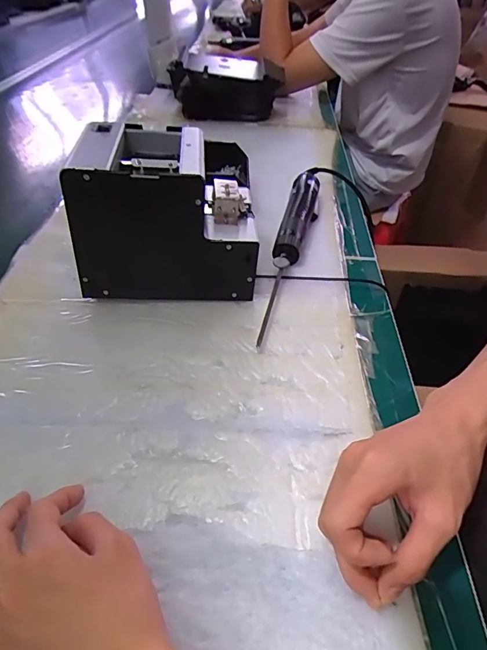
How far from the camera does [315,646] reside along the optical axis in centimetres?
25.4

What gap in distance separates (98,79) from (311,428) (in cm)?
137.9

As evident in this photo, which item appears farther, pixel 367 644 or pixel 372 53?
pixel 372 53

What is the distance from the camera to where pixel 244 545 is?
29.6cm

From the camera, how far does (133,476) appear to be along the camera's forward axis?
328mm

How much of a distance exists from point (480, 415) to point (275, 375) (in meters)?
0.175

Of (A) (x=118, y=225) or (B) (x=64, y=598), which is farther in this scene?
(A) (x=118, y=225)

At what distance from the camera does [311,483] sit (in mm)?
330

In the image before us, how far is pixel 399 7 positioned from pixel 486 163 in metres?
1.110

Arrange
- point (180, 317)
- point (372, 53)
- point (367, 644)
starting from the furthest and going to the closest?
point (372, 53) → point (180, 317) → point (367, 644)

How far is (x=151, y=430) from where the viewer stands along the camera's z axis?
0.362m

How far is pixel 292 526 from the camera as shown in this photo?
0.306m

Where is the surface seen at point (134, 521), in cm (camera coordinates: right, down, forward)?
(-7.4, 13.3, 30.4)

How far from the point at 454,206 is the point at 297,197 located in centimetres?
150.9

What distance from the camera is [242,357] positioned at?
424mm

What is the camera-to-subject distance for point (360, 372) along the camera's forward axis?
0.418 meters

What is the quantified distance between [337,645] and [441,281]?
1060mm

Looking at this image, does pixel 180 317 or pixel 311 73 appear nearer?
pixel 180 317

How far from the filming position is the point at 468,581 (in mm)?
293

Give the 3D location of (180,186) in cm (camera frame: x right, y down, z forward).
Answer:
(-5.6, -12.2, 39.6)

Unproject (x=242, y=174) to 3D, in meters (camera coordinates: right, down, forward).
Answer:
(-0.002, -0.226, 0.672)

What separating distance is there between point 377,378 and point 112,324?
10.45 inches

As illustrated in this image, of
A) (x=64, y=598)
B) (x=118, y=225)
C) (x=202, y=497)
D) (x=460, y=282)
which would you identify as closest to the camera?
(x=64, y=598)
